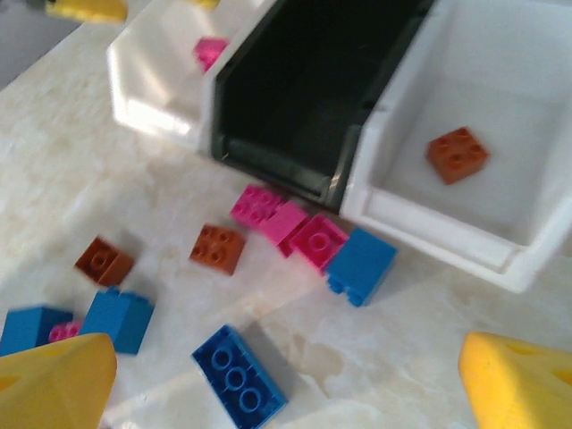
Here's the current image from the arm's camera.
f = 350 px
For the blue brick at pixel (360,264), what's the left/right correction for the gripper?
a) left by 4.8 cm b) right by 4.8 cm
b

If the end effector travels 27 cm straight along where it's pointed, does it stop short of the blue brick at pixel (360,264)?
a) Yes b) No
b

